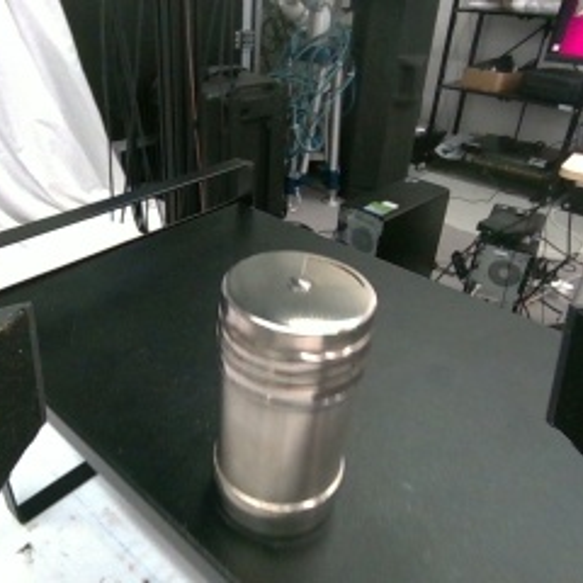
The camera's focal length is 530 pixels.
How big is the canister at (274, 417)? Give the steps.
Actual size ≈ 8.7 cm
Opposite edges: (251, 531), (308, 253)
Size in the image = sqrt((308 - 251)^2 + (531 - 253)^2) = 284 px
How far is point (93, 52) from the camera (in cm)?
174.2
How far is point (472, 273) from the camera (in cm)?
155.8
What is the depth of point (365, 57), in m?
2.187
